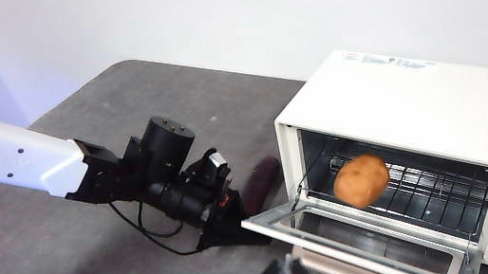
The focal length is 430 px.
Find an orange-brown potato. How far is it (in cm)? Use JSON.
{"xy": [361, 179], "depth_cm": 56.9}
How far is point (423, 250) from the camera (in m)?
0.644
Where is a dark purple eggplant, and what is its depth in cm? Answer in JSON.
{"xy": [260, 179], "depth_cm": 74.5}
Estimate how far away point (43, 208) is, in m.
0.798
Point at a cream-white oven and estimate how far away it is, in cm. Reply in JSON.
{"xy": [434, 93], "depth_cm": 58.6}
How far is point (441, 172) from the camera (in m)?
0.685
